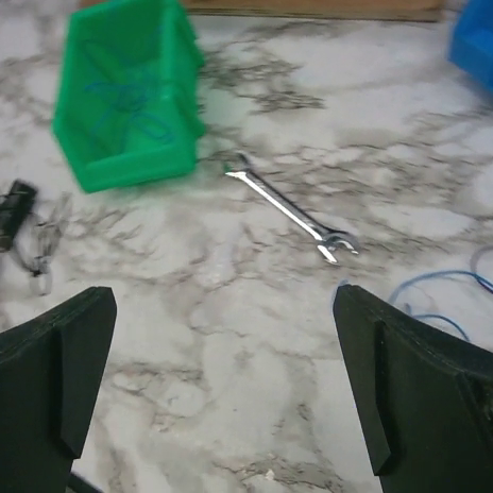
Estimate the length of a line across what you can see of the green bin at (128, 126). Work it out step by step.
Real span: about 13.8 cm
Edge pixels: (58, 101), (197, 73)
Span in pixels = sqrt((197 - 58)^2 + (101 - 73)^2) = 142 px
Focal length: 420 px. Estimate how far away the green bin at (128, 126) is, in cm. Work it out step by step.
Distance from the camera = focal length * real span / span in pixels = 420 * 13.8 / 142 = 40.8 cm
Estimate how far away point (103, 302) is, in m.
0.134
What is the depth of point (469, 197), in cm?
31.9
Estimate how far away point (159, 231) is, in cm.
39.7
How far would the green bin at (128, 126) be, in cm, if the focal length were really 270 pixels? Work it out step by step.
Distance from the camera = focal length * real span / span in pixels = 270 * 13.8 / 142 = 26.2 cm
